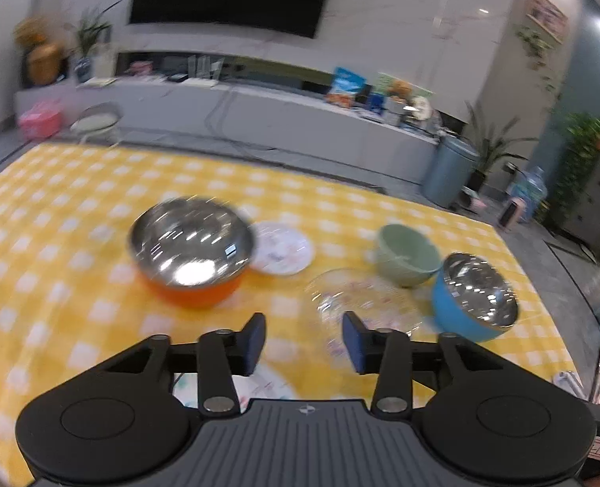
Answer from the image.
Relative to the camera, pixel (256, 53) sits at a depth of 5 ft.
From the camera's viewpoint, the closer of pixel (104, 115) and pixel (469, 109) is pixel (104, 115).
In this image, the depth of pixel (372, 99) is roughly 5 ft.
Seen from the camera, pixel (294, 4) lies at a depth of 4 ft.
